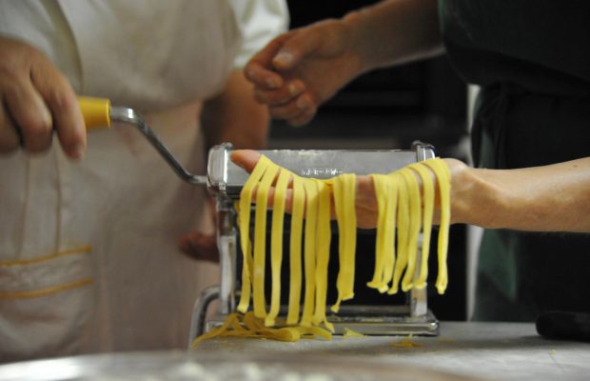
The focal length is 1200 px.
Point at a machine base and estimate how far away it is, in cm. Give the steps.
Position in the image: (370, 325)
Endpoints: (205, 323), (437, 325)
Size in the image = sqrt((437 - 205)^2 + (325 - 323)^2) = 232 px
Actual size: about 20.2 cm
Depth = focal length * actual size / size in the image = 1200 * 20.2 / 232 = 104.5 cm
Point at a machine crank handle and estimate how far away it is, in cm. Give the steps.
Position in the image: (130, 117)
Endpoints: (78, 97), (206, 181)
Size in the image = sqrt((206 - 78)^2 + (181 - 97)^2) = 153 px
Actual size: about 13.4 cm
Depth = focal length * actual size / size in the image = 1200 * 13.4 / 153 = 105.1 cm
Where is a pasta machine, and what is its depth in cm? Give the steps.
Position in the image: (229, 237)
Endpoints: (78, 100), (438, 323)
Size in the image = sqrt((438 - 78)^2 + (323 - 100)^2) = 423 px
Actual size: about 36.8 cm
Depth = focal length * actual size / size in the image = 1200 * 36.8 / 423 = 104.4 cm
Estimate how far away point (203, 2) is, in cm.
128.6
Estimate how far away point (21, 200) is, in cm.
119.9
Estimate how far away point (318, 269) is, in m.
0.952
